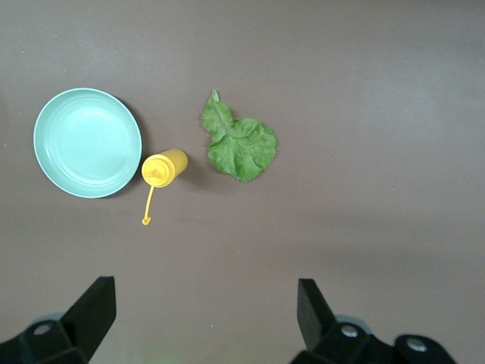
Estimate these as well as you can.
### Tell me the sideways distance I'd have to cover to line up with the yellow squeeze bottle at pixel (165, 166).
Left by 77 mm

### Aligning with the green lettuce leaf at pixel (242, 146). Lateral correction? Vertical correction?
Right by 38 mm, up by 60 mm

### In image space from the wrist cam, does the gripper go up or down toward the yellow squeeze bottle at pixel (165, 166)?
Up

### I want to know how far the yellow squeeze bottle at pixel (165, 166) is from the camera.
433 mm

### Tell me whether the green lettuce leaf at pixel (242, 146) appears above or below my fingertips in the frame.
Above

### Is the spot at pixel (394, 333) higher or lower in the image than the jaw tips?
Lower

